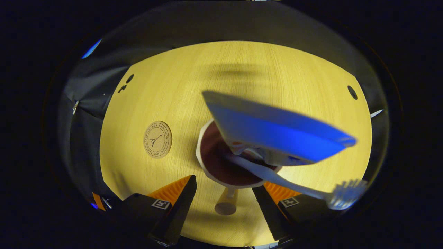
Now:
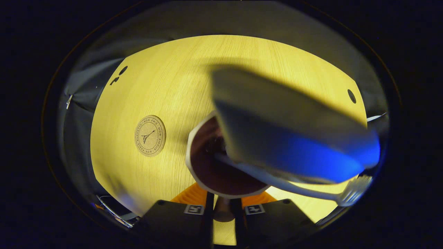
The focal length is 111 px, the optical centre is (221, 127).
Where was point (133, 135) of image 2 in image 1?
[141, 139]
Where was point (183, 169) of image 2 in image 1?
[187, 169]
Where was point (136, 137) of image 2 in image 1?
[145, 141]
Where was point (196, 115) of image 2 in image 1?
[199, 120]
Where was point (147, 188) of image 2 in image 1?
[154, 188]
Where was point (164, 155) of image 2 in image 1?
[170, 156]
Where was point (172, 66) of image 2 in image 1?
[175, 74]
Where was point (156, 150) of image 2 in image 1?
[163, 152]
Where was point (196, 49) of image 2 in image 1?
[196, 57]
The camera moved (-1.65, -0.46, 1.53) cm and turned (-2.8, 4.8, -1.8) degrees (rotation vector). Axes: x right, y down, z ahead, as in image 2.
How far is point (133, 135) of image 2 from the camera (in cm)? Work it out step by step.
Same point in image 1: (141, 139)
Lens distortion: too large to triangulate
Depth by eye ≈ 20.3 cm
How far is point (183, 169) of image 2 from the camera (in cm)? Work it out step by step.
Same point in image 1: (187, 169)
Lens distortion: too large to triangulate
Depth by eye ≈ 18.1 cm
